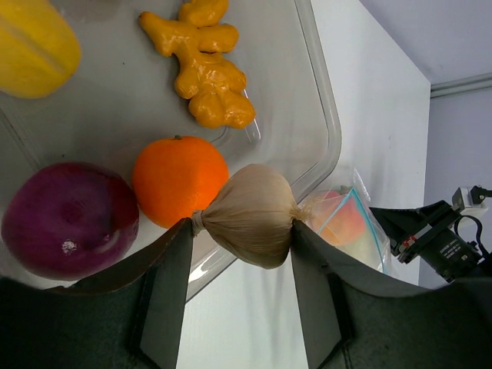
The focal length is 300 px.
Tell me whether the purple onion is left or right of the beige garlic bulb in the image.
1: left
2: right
1

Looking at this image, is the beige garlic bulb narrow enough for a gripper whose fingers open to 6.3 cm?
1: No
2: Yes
2

